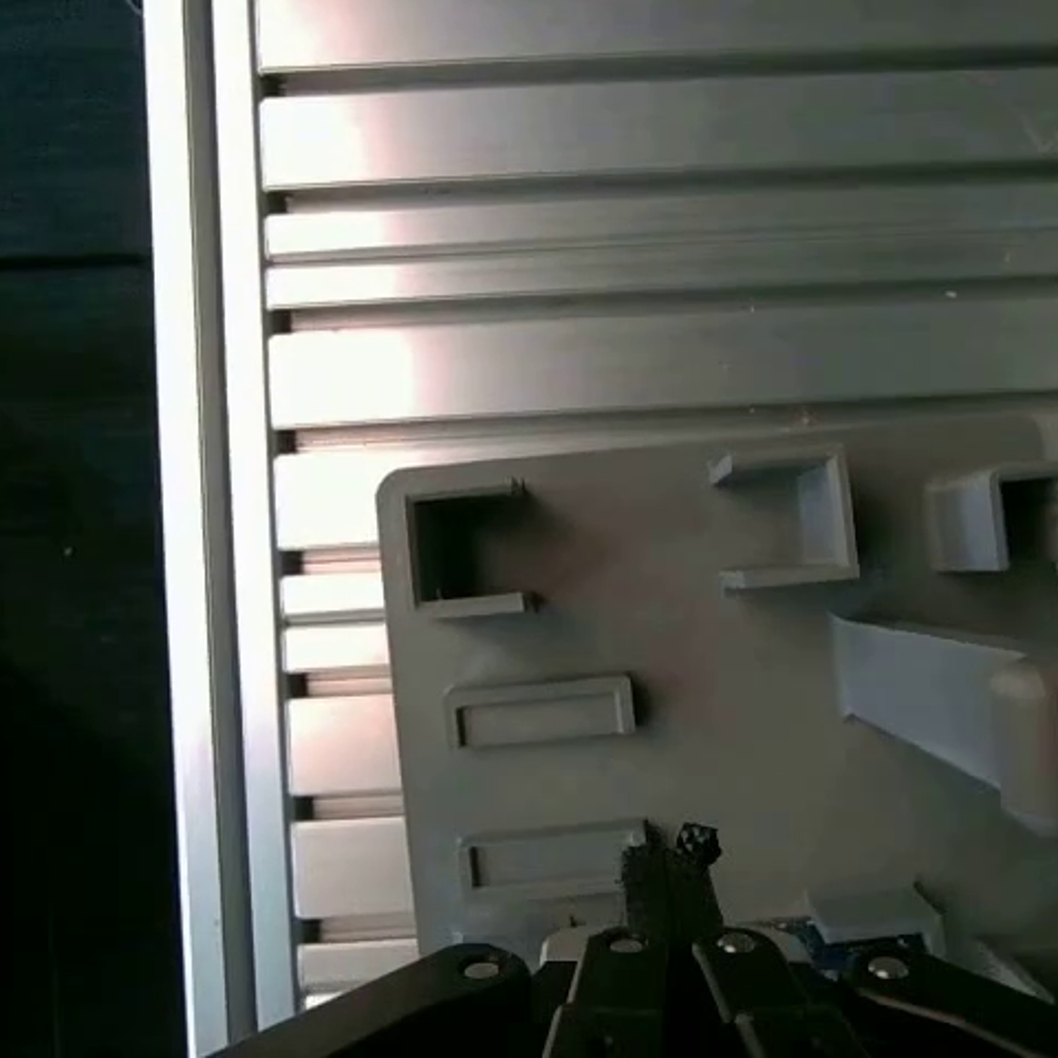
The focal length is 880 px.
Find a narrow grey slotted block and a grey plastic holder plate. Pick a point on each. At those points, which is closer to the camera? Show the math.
Narrow grey slotted block: at (1001, 516), depth ≈ 24.4 cm
Grey plastic holder plate: at (660, 693), depth ≈ 27.8 cm
Comparison: 24.4 < 27.8
Closer: narrow grey slotted block
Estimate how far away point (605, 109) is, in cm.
29.0
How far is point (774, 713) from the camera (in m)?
0.279
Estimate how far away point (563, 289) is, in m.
0.288
